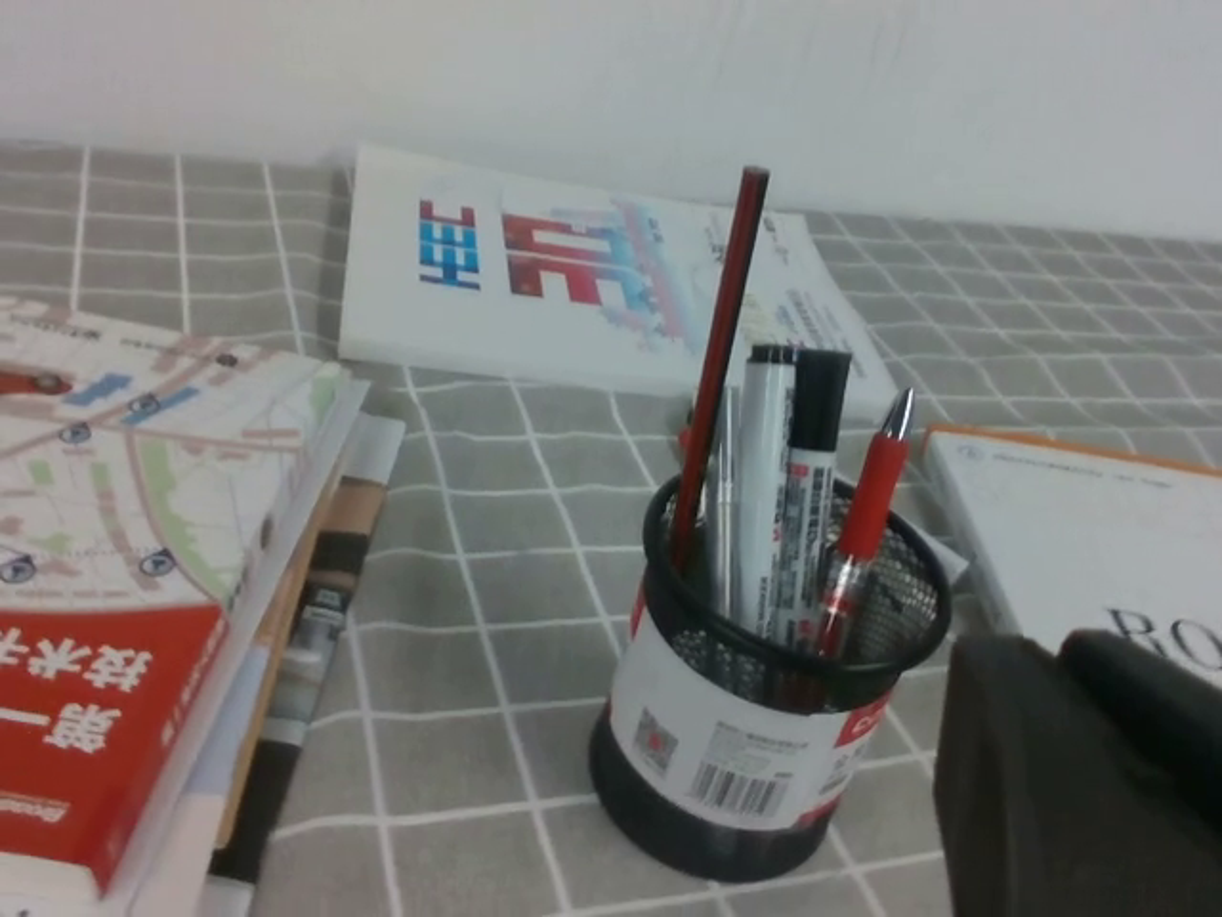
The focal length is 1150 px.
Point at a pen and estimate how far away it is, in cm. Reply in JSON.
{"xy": [821, 377], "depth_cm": 31.1}
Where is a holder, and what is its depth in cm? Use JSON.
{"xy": [728, 740], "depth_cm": 32.0}
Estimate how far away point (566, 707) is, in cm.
39.8
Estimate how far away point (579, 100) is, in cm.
73.0
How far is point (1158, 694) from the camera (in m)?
0.10
